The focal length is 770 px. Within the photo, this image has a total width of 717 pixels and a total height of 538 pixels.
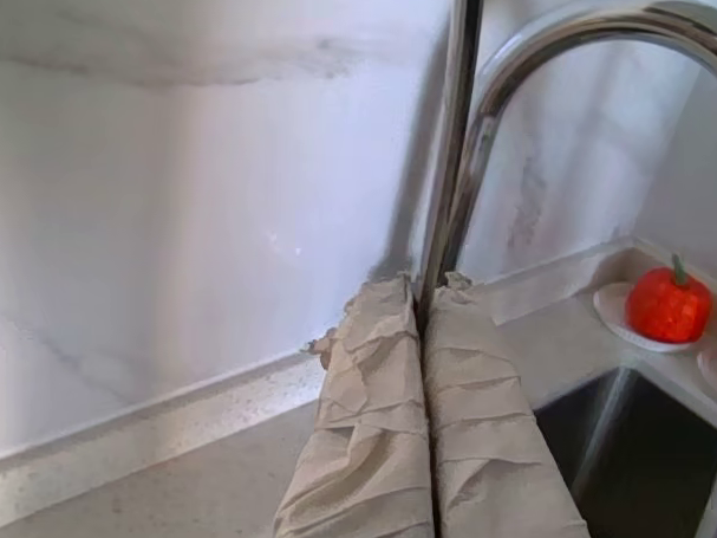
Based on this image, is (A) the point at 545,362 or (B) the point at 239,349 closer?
(B) the point at 239,349

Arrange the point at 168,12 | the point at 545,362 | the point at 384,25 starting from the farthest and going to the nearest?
the point at 545,362, the point at 384,25, the point at 168,12

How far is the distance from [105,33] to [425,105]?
234 millimetres

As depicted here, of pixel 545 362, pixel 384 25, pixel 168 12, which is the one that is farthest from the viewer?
pixel 545 362

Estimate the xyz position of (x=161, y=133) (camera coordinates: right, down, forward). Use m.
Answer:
(-0.105, -0.071, 0.413)

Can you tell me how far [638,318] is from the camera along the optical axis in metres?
0.775

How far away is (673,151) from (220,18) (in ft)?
1.876

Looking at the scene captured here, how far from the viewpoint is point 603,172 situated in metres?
0.758

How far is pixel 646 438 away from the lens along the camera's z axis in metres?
0.759

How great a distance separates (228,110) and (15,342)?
17.3cm

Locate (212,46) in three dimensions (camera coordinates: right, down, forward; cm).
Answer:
(-7.6, -11.4, 40.7)

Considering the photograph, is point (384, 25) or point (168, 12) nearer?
point (168, 12)

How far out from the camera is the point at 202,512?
19.95 inches

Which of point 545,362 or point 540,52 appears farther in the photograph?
point 545,362

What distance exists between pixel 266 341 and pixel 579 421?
1.193ft

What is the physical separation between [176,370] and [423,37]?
26.8 centimetres

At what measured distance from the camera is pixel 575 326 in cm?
78.1

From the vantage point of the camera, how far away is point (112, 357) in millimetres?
468

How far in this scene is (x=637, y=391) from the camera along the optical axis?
757mm

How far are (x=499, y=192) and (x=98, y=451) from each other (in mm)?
379

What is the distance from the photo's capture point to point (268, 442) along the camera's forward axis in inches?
22.45

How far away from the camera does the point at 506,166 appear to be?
2.123 feet

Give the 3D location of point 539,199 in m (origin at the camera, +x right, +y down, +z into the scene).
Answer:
(0.163, -0.061, 0.709)
